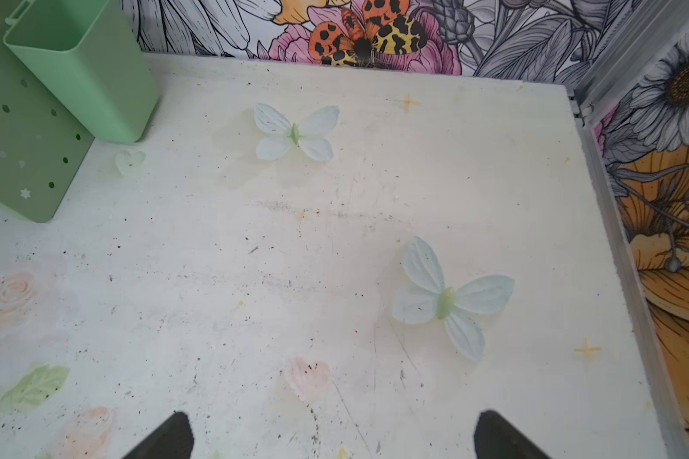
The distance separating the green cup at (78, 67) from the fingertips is 331 mm.
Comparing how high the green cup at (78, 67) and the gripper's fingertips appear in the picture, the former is higher.
